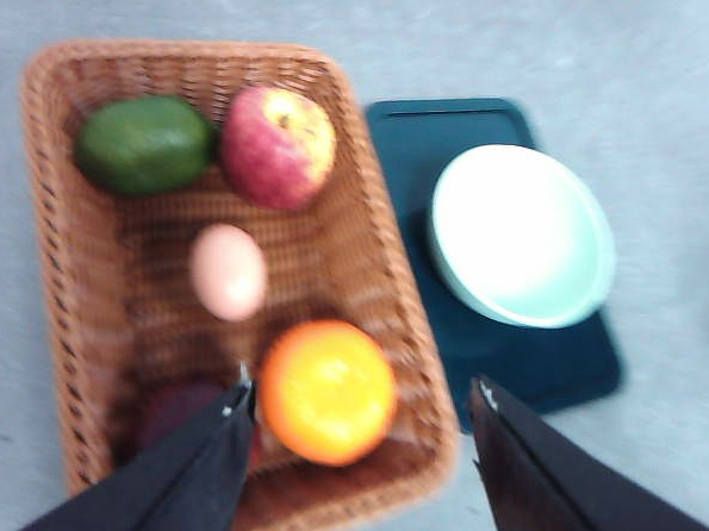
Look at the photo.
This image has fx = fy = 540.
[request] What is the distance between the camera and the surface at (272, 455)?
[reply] Roughly 33.0 centimeters
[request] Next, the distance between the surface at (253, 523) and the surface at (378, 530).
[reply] Roughly 10.6 centimeters
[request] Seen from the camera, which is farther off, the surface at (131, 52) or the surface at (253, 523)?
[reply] The surface at (131, 52)
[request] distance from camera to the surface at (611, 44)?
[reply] Roughly 57.9 centimeters
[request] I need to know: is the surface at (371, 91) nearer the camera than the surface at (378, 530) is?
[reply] No
